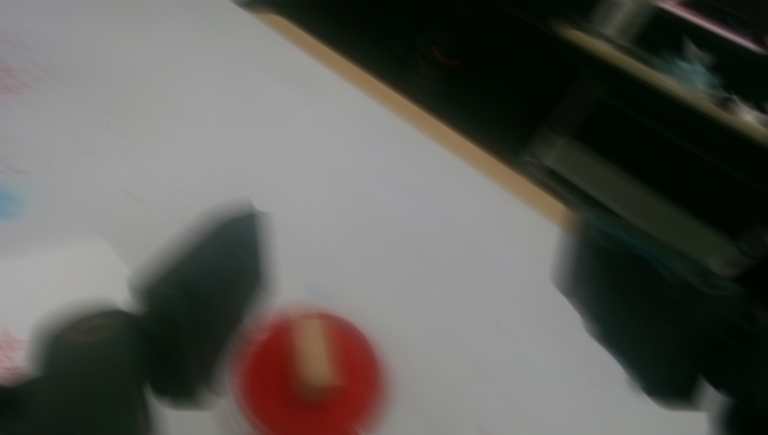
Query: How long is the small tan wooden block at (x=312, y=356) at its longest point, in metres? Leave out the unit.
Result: 0.039
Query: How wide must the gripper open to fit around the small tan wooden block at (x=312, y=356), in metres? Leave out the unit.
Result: 0.017
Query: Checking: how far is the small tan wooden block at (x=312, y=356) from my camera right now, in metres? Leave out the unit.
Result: 0.182
